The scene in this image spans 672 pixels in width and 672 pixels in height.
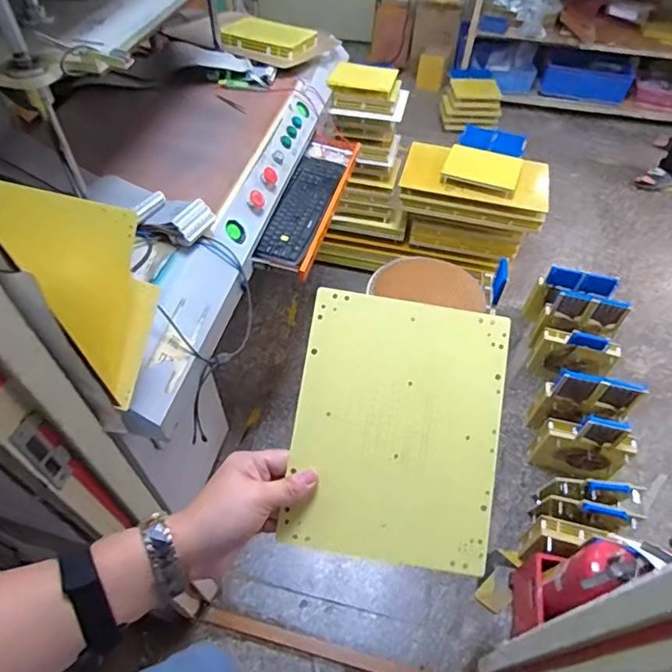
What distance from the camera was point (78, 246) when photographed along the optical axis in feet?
2.502

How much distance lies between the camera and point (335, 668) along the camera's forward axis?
1.300m

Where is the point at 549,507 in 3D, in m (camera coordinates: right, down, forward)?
(0.608, 0.488, 1.428)

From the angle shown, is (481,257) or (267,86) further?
(481,257)

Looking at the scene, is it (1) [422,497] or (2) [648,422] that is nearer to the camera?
(1) [422,497]

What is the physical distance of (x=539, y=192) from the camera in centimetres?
177.6

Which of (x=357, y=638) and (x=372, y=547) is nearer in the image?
(x=372, y=547)

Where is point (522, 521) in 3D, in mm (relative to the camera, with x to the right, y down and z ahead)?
(591, 588, 1591)

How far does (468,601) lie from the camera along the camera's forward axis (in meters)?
1.413

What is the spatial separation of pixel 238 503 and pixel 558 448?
1.378 metres

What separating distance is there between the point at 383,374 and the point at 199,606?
1.140 metres

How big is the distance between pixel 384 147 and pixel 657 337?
1.433 m

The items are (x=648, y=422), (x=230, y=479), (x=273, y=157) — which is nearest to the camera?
(x=230, y=479)

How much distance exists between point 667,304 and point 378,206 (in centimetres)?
142.3

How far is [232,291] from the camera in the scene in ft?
3.471

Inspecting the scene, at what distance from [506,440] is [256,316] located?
101.2cm

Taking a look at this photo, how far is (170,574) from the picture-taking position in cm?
40.0

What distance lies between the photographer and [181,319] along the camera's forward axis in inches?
36.46

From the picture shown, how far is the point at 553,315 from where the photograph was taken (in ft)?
5.994

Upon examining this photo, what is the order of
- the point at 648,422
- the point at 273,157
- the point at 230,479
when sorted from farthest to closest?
the point at 648,422 > the point at 273,157 > the point at 230,479

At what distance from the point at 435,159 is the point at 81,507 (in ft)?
5.283

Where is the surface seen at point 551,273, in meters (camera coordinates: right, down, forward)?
(0.823, -0.240, 1.922)

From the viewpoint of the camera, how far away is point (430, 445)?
483 millimetres
